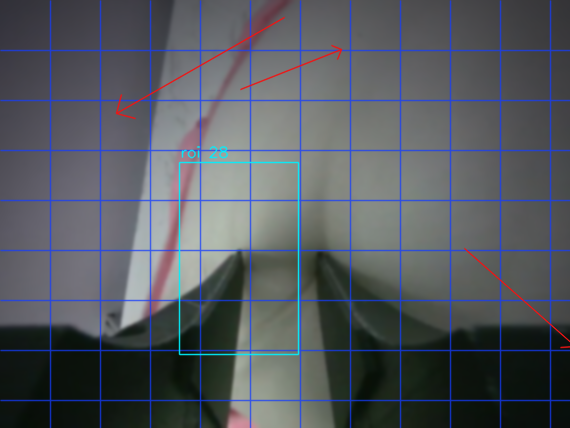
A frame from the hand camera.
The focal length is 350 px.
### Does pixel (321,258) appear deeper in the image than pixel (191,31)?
no

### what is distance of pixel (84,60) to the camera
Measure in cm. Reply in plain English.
Around 63.5 centimetres.

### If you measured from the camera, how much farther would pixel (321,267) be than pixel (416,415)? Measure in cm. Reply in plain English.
Around 8.1 centimetres, I think.

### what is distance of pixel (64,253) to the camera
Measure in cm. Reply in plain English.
Looks like 68.4 centimetres.

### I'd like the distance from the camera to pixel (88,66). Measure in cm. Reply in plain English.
Pixel (88,66) sits about 64.2 centimetres away.

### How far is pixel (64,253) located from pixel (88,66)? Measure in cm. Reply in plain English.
Somewhere around 36.2 centimetres.

